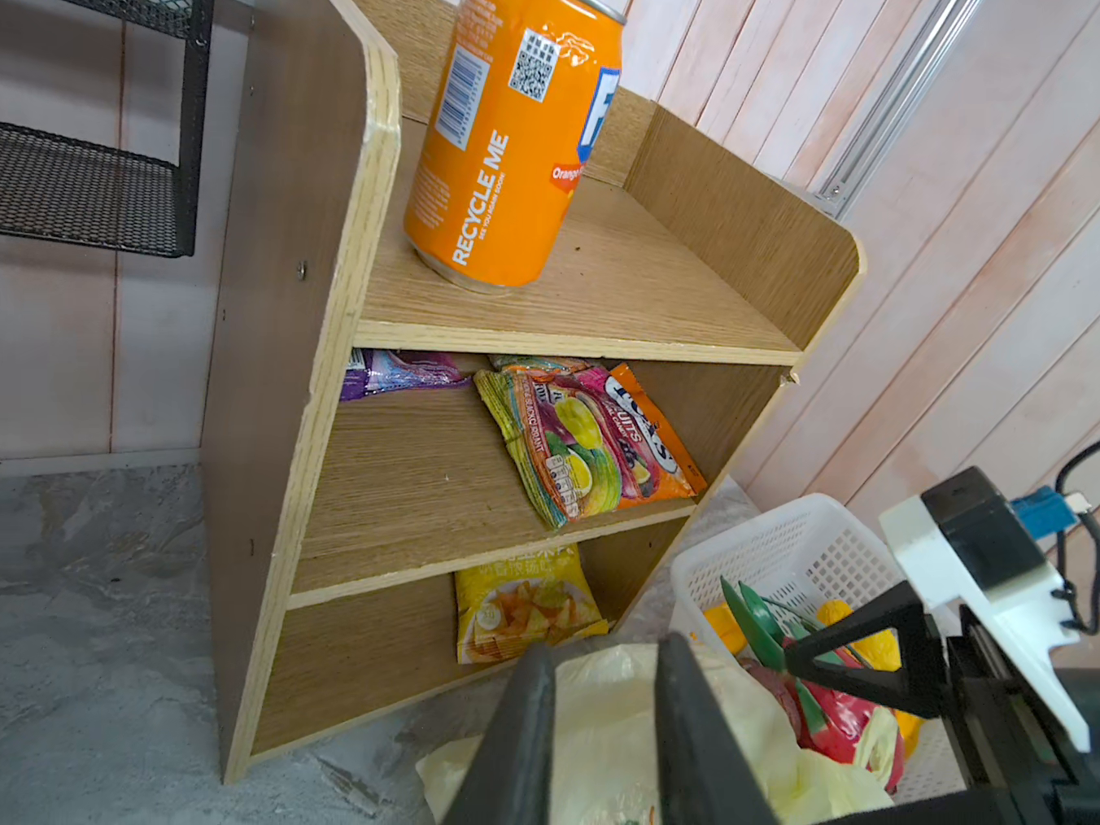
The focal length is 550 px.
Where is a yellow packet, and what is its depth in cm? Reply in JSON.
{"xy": [525, 599], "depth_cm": 47.0}
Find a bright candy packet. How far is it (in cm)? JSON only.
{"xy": [600, 456], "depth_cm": 39.4}
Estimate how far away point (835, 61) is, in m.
0.676
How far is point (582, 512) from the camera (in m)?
0.369
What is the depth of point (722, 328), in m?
0.353
